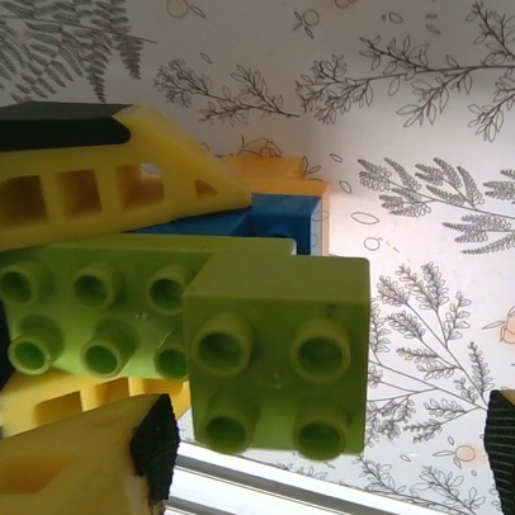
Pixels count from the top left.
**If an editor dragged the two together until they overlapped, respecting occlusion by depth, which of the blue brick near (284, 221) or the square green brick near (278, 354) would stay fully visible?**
The square green brick

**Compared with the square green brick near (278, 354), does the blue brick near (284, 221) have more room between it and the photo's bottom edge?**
Yes

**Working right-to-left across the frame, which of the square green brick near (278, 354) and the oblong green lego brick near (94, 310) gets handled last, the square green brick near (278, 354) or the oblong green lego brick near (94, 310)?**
The oblong green lego brick

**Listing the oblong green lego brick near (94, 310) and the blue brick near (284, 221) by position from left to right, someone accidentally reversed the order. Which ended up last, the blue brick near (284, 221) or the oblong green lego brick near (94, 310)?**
The oblong green lego brick

